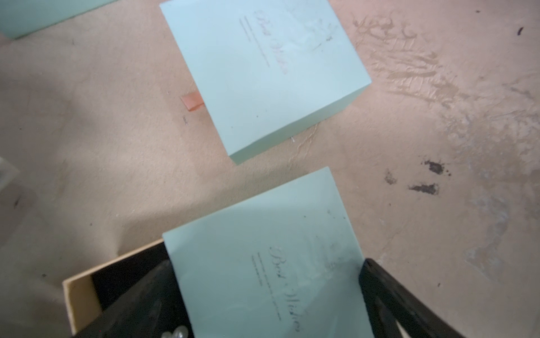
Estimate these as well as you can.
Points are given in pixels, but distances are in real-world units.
The vector from the point at <74, 96> to the point at <58, 64> has a length of 2.8 centimetres.
The range offset of the point at <58, 64> beyond the point at <219, 62> is 3.2 centimetres.
The distance between the lens and the point at <421, 130> is 15.1 centimetres.
The actual distance between the point at <219, 62> and the point at <384, 309> is close to 14.0 centimetres.
